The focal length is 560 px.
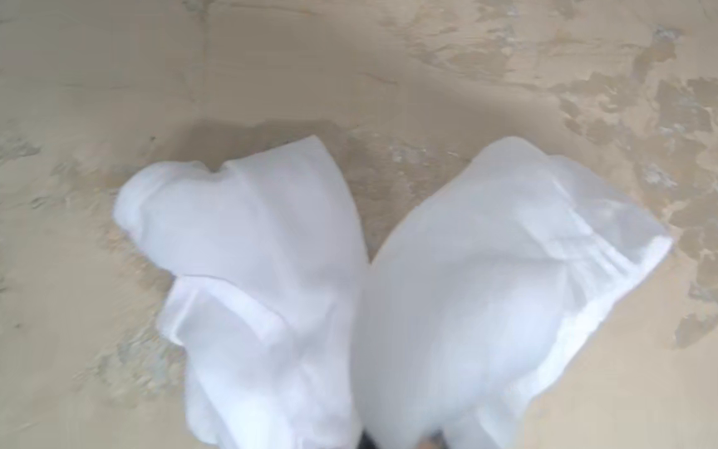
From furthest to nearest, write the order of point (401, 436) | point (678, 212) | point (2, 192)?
point (2, 192)
point (678, 212)
point (401, 436)

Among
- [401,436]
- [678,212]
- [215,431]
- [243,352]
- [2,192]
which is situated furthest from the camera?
[2,192]

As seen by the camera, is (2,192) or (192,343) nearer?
(192,343)

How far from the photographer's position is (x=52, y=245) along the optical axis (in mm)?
370

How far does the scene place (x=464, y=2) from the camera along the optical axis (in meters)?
0.389

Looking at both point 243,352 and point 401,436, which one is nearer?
point 401,436

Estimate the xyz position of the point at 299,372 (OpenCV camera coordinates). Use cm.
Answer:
(-2.8, 6.6, 29.6)

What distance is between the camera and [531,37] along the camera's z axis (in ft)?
1.247

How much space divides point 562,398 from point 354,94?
219 mm

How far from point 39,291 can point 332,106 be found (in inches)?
8.14

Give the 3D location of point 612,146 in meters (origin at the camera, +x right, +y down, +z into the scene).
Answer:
(0.170, -0.050, 0.360)

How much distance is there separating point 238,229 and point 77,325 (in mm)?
127

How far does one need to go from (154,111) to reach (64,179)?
0.222 feet

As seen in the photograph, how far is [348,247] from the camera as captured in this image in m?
0.321

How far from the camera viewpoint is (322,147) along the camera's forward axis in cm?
34.6

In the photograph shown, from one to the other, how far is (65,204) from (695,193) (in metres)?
0.406

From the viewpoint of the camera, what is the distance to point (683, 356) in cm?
33.1

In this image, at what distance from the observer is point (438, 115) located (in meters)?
0.372

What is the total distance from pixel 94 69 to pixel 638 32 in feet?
1.271

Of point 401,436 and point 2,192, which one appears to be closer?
point 401,436

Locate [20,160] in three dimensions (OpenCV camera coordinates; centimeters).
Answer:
(-22.0, -4.2, 38.4)

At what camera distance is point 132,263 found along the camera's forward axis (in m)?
0.364

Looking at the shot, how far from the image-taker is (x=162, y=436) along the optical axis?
343 mm
